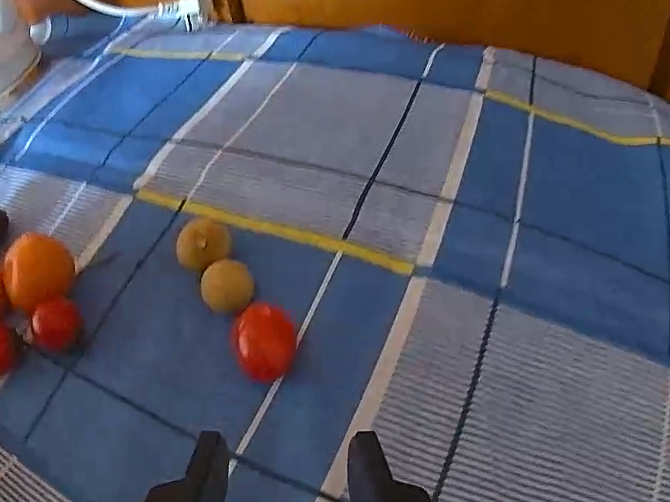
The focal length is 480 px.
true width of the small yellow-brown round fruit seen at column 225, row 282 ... 2.4 cm
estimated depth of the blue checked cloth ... 18.9 cm
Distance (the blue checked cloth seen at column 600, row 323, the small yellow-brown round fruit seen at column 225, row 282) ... 17.6 cm
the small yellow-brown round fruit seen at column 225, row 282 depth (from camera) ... 21.0 cm
